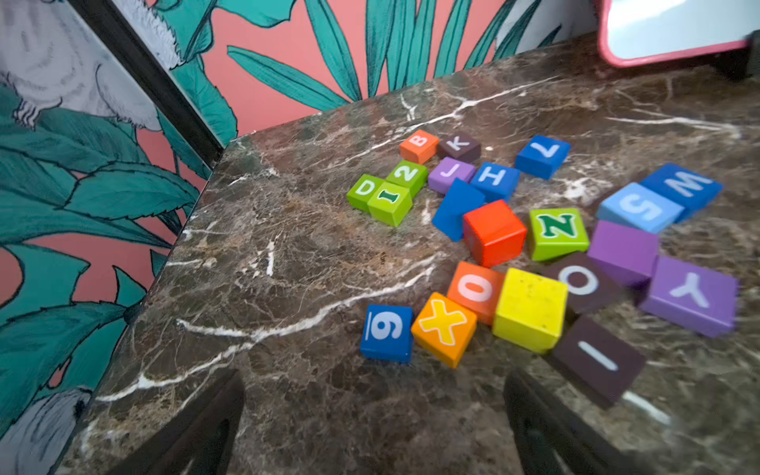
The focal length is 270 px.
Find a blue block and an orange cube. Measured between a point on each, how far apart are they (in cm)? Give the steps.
Blue block: at (542, 157), depth ≈ 21.8 cm
Orange cube: at (494, 230), depth ≈ 17.2 cm
Gap across the image ≈ 8.2 cm
Depth gap = 21.8 − 17.2 = 4.6 cm
Straight-line distance = √(gap across the image² + depth gap²) = √(8.2² + 4.6²) = 9.4 cm
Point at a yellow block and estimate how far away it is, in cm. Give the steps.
Pixel: (529, 317)
Edge pixels: (521, 346), (541, 276)
Apparent size = √((541 − 521)² + (346 − 276)²) = 73 px
Physical size ≈ 3.8 cm
Distance from the camera = focal length × physical size ÷ apparent size = 270 × 3.8 ÷ 73 = 14.1 cm
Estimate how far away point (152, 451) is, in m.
0.061
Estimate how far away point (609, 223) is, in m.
0.170
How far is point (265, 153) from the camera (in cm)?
37.9
